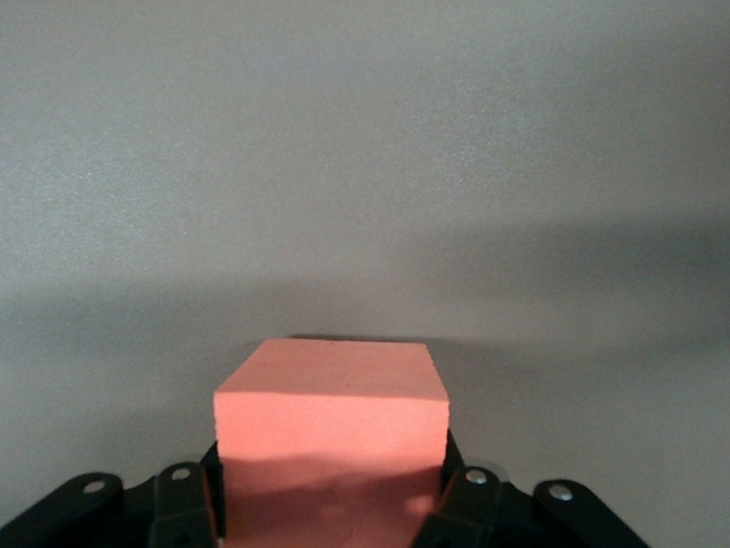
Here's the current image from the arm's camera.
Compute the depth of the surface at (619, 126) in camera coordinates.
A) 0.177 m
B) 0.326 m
A
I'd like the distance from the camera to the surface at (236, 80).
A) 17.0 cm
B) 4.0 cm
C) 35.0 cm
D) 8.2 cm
A
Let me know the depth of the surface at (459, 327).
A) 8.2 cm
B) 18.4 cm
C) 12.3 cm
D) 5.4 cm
B
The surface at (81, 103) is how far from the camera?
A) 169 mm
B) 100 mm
A
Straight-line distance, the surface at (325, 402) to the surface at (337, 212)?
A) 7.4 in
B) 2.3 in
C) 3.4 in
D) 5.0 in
C
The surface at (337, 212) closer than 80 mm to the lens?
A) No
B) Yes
A
